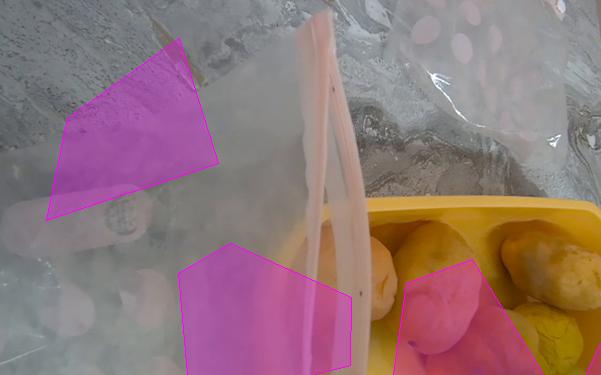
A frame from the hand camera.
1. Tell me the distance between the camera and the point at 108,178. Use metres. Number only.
0.21
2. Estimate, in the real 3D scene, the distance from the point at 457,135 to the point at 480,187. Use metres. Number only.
0.05
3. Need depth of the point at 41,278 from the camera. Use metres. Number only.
0.19
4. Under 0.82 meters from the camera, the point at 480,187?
Yep
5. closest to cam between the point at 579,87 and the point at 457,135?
point at 457,135
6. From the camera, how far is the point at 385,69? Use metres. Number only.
0.32
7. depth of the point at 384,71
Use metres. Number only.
0.32
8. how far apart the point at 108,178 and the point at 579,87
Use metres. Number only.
0.55
